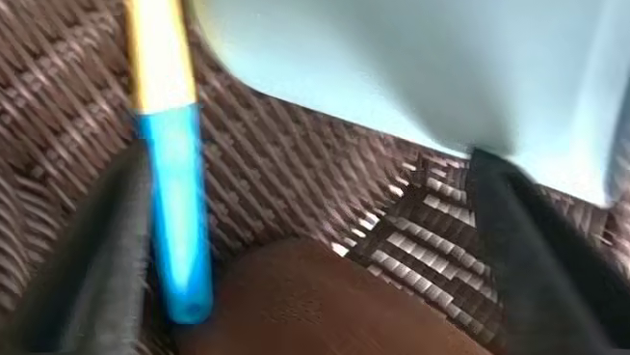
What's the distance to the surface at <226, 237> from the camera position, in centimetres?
22.2 centimetres.

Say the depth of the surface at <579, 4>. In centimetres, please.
9.7 centimetres.

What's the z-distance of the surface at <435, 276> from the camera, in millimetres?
275 millimetres.

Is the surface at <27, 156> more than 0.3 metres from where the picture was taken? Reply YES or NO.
NO.

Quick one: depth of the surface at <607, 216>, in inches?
9.6 inches.

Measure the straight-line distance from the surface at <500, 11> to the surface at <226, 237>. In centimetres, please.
14.2 centimetres.

